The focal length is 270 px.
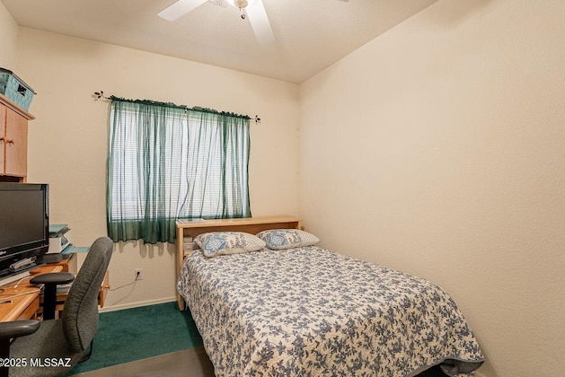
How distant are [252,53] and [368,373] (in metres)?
2.96

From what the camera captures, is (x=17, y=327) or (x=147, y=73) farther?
(x=147, y=73)

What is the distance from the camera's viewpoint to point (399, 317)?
1.62 m

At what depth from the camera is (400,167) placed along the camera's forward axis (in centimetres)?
241

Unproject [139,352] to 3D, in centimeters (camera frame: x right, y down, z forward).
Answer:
(-111, 127, 211)

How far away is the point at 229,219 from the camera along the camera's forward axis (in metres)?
3.26

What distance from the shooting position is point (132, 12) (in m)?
2.24

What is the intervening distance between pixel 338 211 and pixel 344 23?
1857 mm

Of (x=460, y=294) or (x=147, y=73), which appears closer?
(x=460, y=294)

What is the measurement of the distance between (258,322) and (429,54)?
2327 millimetres

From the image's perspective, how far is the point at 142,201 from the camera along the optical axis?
9.36ft

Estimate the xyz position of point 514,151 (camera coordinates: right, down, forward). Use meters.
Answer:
(1.45, -0.23, 1.71)

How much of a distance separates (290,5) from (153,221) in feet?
7.92

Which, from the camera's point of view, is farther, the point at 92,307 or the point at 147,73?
the point at 147,73

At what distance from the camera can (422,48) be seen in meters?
2.23

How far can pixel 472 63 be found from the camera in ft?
6.27

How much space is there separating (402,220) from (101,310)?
3038mm

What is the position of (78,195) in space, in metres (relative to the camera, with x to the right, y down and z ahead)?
(-1.99, 0.07, 2.65)

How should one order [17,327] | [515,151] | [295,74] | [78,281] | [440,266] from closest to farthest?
[17,327]
[78,281]
[515,151]
[440,266]
[295,74]

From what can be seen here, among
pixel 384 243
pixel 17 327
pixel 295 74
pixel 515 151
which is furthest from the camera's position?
pixel 295 74

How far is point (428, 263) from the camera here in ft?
7.15

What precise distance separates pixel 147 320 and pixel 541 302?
305cm

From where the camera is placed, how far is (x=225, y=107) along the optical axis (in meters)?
3.32
